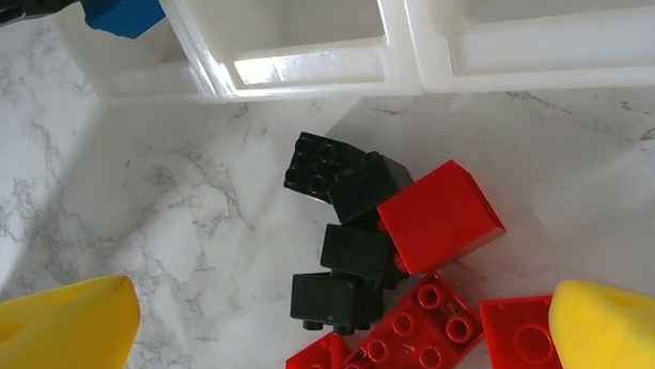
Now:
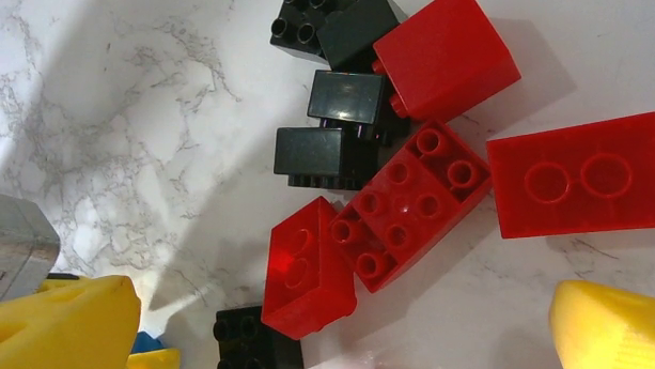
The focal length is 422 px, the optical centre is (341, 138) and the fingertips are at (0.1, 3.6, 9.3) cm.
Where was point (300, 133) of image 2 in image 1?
[314, 281]
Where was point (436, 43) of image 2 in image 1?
[432, 212]
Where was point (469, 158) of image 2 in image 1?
[465, 315]
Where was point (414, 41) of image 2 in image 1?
[413, 209]
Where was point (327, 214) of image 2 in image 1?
[338, 352]
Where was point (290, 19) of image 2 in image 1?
[302, 170]
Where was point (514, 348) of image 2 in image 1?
out of view
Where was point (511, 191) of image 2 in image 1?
[502, 350]
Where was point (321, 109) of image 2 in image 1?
[332, 260]
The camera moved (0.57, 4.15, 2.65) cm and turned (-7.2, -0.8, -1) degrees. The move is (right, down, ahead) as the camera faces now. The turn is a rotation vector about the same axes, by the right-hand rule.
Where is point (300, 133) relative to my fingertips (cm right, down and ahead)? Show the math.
Same point in image 1: (314, 281)
Lens distortion: small
Without the rotation = (314, 281) rotated by (7.2, 0.8, 1) degrees = (319, 224)
Shift in y = 224 - 133 = 91 px
Pixels from centre = 224 - 138 = 86 px
Depth = (focal length · move down - pixels from centre · move ahead) / shift = (422 · 4.15 - 86 · 2.65) / 91 = (1751.3 - 227.9) / 91 = 1523.4 / 91 = 16.7 cm
Right of the camera = (x - centre x) · depth / focal length = (300 - 341) · 16.7 / 422 = -1.6 cm
Down from the camera = (y - centre y) · depth / focal length = (133 - 138) · 16.7 / 422 = -0.2 cm
From the fingertips = (right, down, depth) - fingertips = (-1.6, -0.2, 16.7) - (0.1, 3.6, 9.3) = (-1.7, -3.8, 7.4) cm
Between the fingers? no
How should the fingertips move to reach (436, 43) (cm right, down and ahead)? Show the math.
Same point in image 1: (432, 212)
Lens distortion: small
Without the rotation = (432, 212) rotated by (7.2, 0.8, 1) degrees = (436, 160)
Shift in y = 160 - 43 = 117 px
Pixels from centre = 160 - 138 = 22 px
Depth = (focal length · move down - pixels from centre · move ahead) / shift = (422 · 4.15 - 22 · 2.65) / 117 = (1751.3 - 58.3) / 117 = 1693 / 117 = 14.5 cm
Right of the camera = (x - centre x) · depth / focal length = (436 - 341) · 14.5 / 422 = 3.3 cm
Down from the camera = (y - centre y) · depth / focal length = (43 - 138) · 14.5 / 422 = -3.3 cm
From the fingertips = (right, down, depth) - fingertips = (3.3, -3.3, 14.5) - (0.1, 3.6, 9.3) = (3.2, -6.9, 5.2) cm
Between the fingers? no
